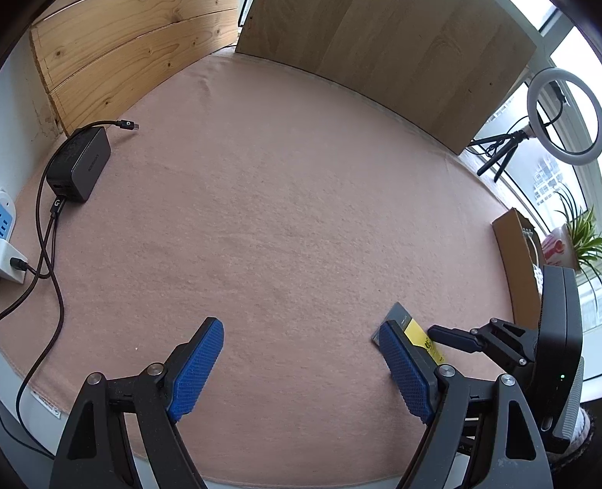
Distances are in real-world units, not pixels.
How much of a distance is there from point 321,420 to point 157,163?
10.23 inches

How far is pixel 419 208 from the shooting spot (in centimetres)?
27.9

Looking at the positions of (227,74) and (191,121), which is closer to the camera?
(191,121)

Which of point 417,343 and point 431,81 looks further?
point 431,81

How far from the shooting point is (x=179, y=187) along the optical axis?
0.598 feet

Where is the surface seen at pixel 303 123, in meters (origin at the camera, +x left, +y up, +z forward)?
(-0.003, 0.157, 0.277)

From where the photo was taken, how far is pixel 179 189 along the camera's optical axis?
7.14 inches

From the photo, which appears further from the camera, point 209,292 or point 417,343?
point 417,343

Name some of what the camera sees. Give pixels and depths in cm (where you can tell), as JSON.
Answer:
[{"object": "white power strip", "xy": [2, 231]}, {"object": "plant", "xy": [585, 238]}, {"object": "cardboard box", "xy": [516, 262]}, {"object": "dark charger", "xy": [78, 163]}, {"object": "card", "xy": [416, 329], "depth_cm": 19.8}, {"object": "ring light", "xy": [567, 116]}]

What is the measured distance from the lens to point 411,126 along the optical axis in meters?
0.410

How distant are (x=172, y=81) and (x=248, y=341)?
0.353 meters

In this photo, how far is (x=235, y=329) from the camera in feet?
0.494

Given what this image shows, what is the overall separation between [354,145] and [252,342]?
26.4 centimetres

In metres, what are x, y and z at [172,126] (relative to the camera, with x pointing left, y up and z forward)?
(0.141, 0.132, 0.209)

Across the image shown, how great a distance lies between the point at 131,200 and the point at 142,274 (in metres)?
0.068

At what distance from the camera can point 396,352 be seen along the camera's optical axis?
0.284 ft

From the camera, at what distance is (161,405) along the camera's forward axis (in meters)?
0.049

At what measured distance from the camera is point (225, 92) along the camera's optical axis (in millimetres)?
263
